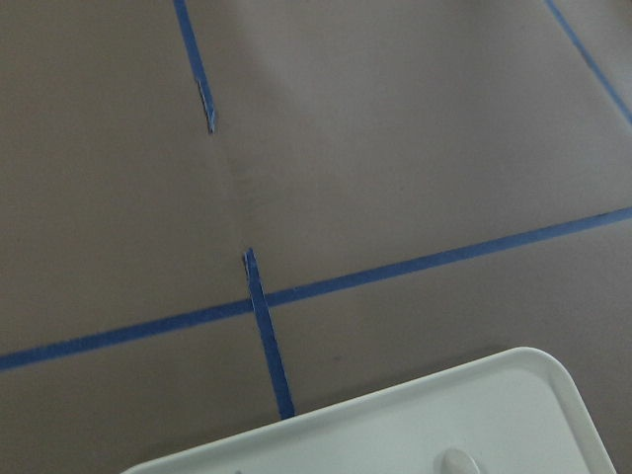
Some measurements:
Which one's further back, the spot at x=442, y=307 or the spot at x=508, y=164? spot at x=508, y=164
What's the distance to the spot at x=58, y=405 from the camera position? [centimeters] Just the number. 24.9
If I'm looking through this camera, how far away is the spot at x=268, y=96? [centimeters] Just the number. 33.8
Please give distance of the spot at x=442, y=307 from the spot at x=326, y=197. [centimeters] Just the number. 10.6
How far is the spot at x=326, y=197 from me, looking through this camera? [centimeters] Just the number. 31.5
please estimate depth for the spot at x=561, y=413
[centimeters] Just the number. 28.6
